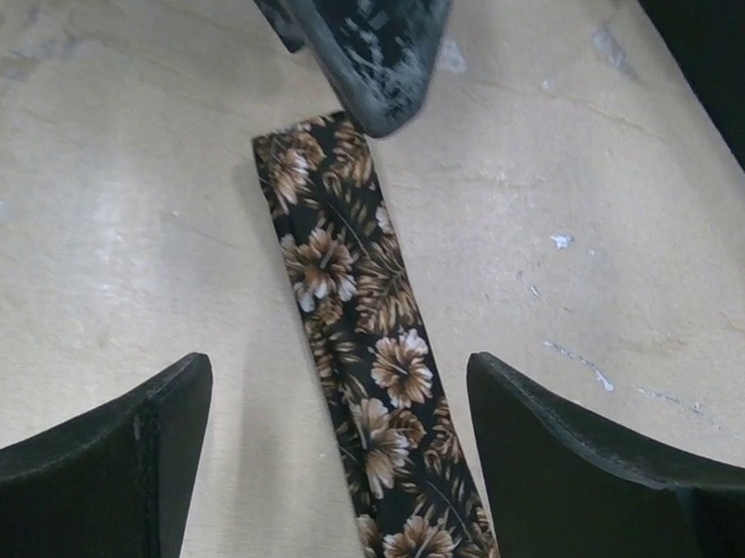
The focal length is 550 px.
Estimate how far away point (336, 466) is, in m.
0.183
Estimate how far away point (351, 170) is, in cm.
18.2
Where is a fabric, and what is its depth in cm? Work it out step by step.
Position in the image: (432, 552)
Edges: (320, 381), (430, 351)
Size in pixels = √((430 - 320)² + (381 - 351)²) = 114 px
Real size ≈ 3.8 cm
Distance = focal length × real size / size in pixels = 550 × 3.8 / 114 = 18.3 cm
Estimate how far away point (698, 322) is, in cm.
20.4
